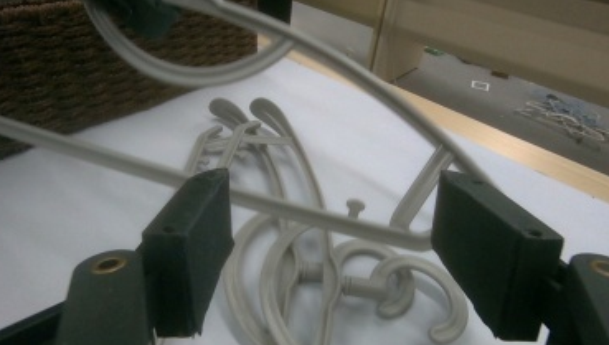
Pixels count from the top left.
When the spot at [68, 131] and the spot at [515, 124] are compared by camera distance, the farther is the spot at [515, 124].
The spot at [578, 167] sits 0.416 metres from the camera.
The spot at [560, 137] appears at a camera distance of 1.695 metres.
Along the camera's viewing axis, the spot at [434, 116] is 0.484 metres out.
The Euclidean distance from the spot at [434, 116] to the spot at [433, 4] measures 1.264 metres.
In this image, the depth of the spot at [71, 157] is roughly 0.331 metres.
